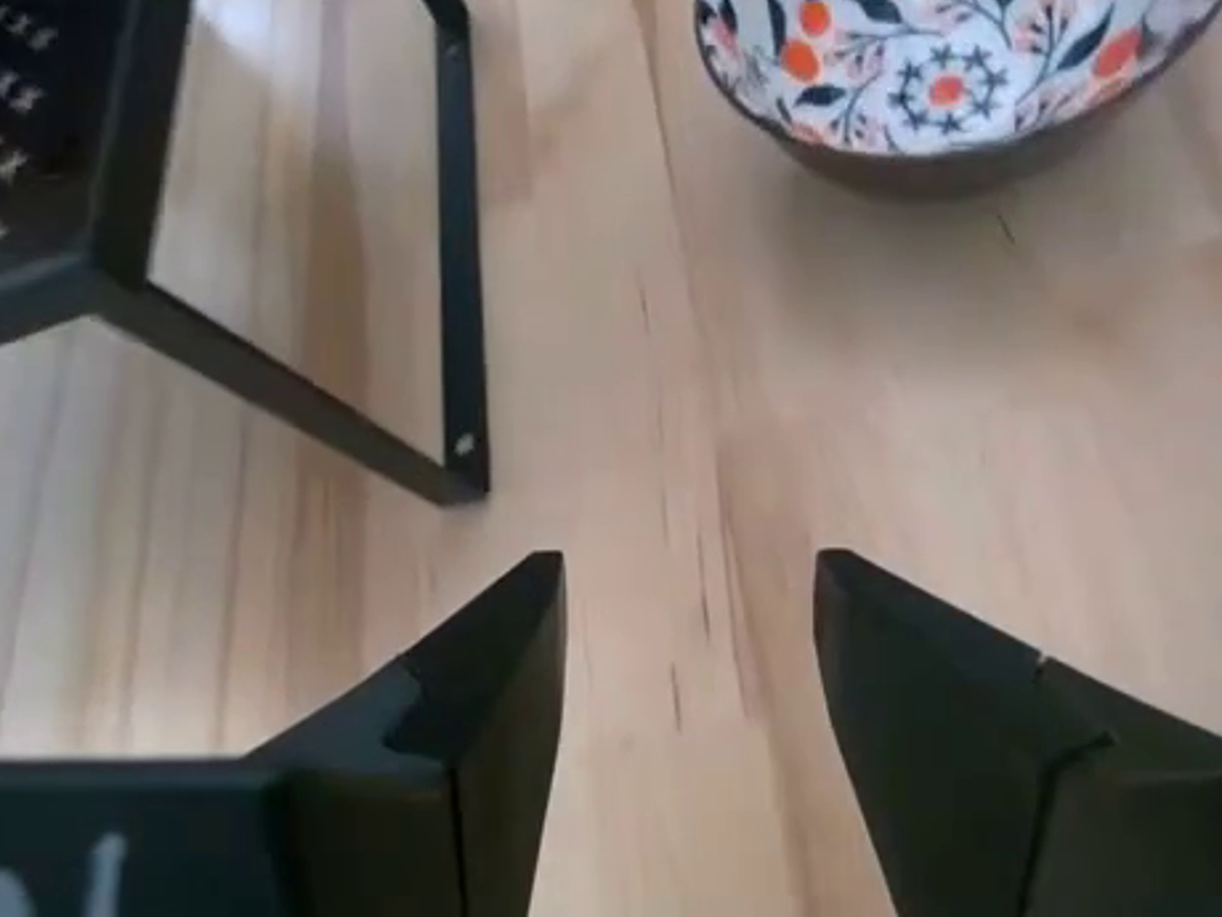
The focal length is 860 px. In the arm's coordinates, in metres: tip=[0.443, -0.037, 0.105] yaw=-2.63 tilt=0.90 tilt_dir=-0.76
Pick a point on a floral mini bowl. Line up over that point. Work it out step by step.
Floral mini bowl: pixel (925, 70)
Going straight down, the gripper lands at: (826, 735)
Gap right in the image ≈ 0.052 m
Gap up in the image ≈ 0.174 m
Image right, in the arm's axes = (cos(yaw), sin(yaw)) = (cos(-2.63), sin(-2.63)) = (-0.872, -0.490)
Image up, in the arm's axes = (-sin(yaw), cos(yaw)) = (0.490, -0.872)
Move = gap right × image right + gap up × image up = 0.052 × (-0.872, -0.490) + 0.174 × (0.490, -0.872) = (0.040, -0.177) m
New position = tip + move = (0.443, -0.037) + (0.040, -0.177) = (0.483, -0.214) m
Distance to move = √(0.040² + (-0.177)²) = 0.181 m
Lined up before the move (within 0.02 m)? 0.181 ≥ 0.02, so no
